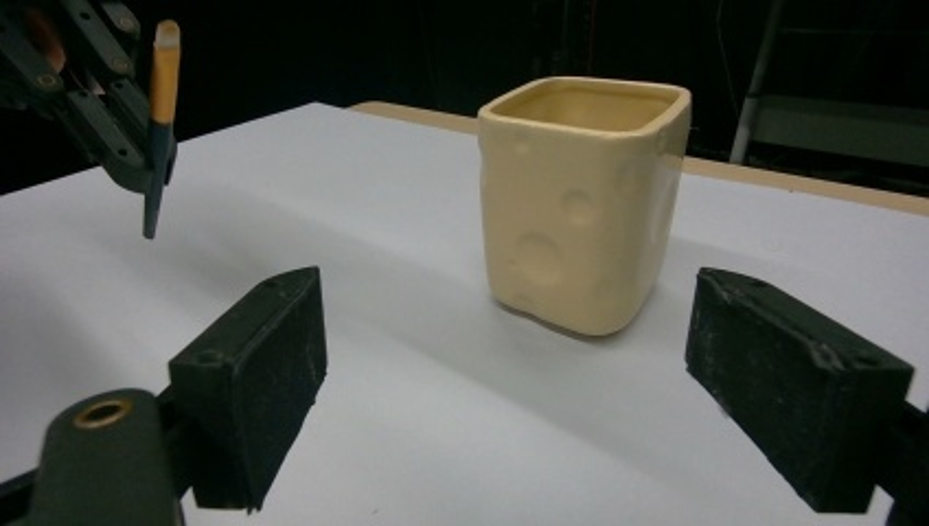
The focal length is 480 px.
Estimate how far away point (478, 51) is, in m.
1.616
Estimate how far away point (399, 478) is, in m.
0.190
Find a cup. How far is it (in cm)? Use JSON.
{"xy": [581, 136], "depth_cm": 18.7}
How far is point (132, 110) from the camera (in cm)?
19.9
